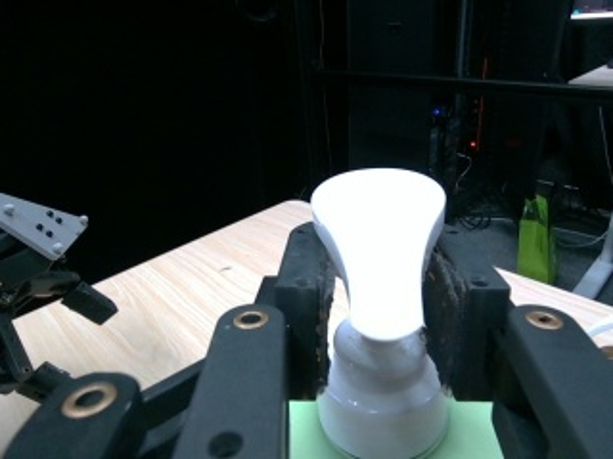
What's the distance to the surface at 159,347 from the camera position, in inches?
~17.7 in.
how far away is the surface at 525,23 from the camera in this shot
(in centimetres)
~156.0 cm.
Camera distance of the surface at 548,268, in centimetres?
~136.4 cm.
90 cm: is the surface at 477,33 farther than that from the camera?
Yep.
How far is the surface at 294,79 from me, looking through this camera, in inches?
~60.4 in.
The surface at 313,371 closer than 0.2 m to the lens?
Yep.
